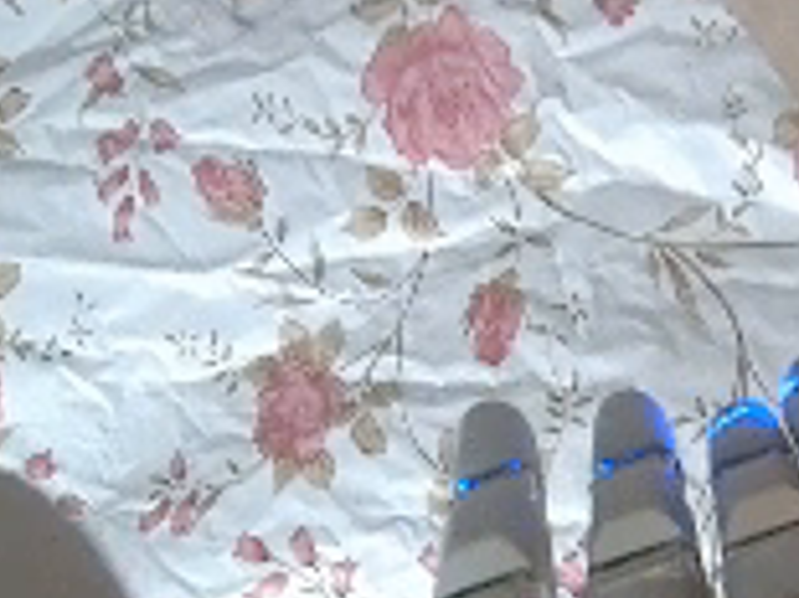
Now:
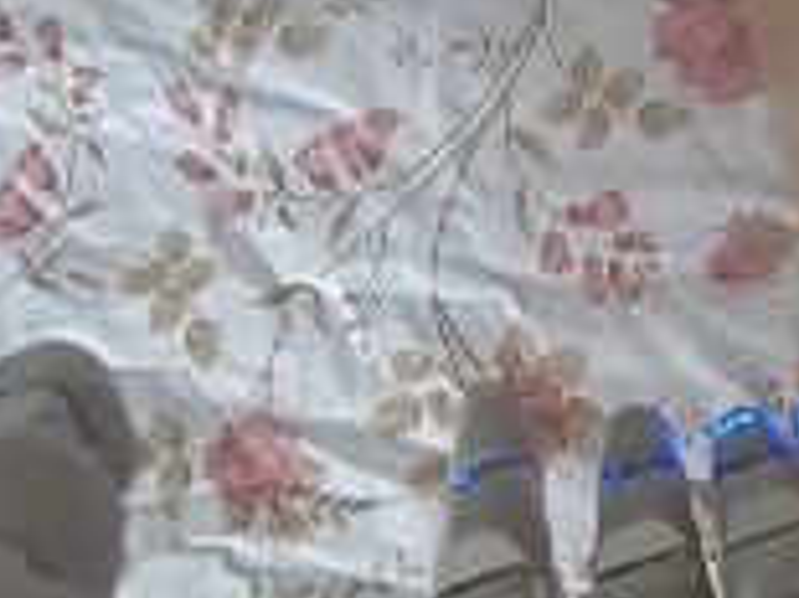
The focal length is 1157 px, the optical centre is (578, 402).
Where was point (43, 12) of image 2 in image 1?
[289, 527]
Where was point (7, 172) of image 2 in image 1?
out of view
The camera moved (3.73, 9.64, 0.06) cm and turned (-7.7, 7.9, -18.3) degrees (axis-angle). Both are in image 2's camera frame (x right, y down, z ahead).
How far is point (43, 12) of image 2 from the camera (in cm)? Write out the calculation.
In image 1: (289, 527)
Lens distortion: small, but non-square pixels can throw off triangulation
Depth by eye ≈ 57.8 cm
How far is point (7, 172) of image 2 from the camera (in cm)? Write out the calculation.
In image 1: out of view, so can't triangulate
Depth by eye ≈ 58.4 cm
